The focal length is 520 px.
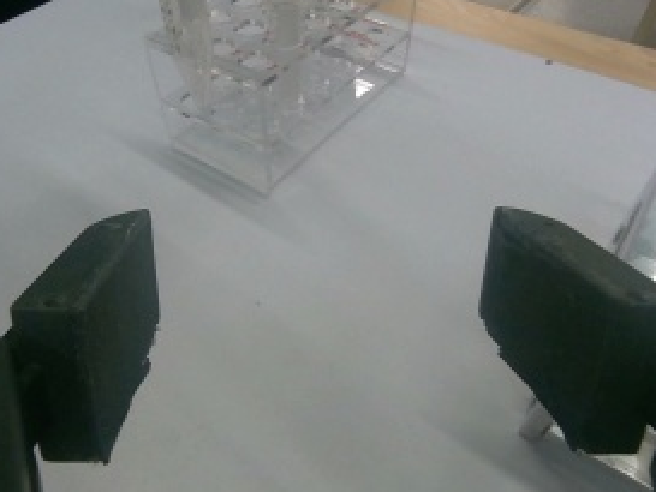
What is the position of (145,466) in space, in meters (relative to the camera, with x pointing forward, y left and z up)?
(0.193, 0.070, -0.085)

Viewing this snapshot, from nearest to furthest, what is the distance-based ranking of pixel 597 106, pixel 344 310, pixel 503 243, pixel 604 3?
1. pixel 503 243
2. pixel 344 310
3. pixel 597 106
4. pixel 604 3

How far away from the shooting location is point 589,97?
35.6cm

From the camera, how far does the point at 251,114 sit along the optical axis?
266 mm

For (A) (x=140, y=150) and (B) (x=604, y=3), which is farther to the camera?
(B) (x=604, y=3)

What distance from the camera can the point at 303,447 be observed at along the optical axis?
0.200 metres

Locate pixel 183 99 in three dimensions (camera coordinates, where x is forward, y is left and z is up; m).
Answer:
(0.298, 0.084, 0.085)

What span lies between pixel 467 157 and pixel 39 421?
0.937ft

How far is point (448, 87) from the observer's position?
363 mm

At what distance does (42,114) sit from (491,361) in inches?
12.64

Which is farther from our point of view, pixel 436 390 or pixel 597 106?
pixel 597 106

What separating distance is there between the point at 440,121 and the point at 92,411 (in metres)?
0.306

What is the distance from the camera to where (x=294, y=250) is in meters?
0.266

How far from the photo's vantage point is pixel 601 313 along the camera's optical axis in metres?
0.076

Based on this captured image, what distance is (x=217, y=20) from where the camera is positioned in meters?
0.281

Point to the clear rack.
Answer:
(287, 70)

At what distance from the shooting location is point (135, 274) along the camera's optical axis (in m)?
0.087

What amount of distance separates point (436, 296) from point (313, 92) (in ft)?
0.444
